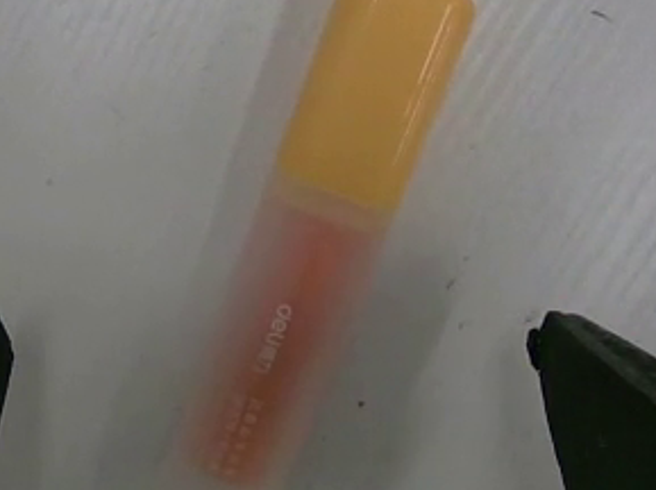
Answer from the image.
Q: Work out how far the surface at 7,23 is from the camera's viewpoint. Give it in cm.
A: 15.4 cm.
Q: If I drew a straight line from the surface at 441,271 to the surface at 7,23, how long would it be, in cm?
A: 9.1 cm.
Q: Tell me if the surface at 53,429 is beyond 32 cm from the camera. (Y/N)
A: N.
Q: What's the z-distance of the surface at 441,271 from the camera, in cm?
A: 17.0 cm.
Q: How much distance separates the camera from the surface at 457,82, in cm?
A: 16.2 cm.
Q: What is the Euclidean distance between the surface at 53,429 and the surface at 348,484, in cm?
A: 5.9 cm.
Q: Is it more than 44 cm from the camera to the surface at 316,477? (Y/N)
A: N.
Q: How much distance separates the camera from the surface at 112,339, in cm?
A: 16.8 cm.
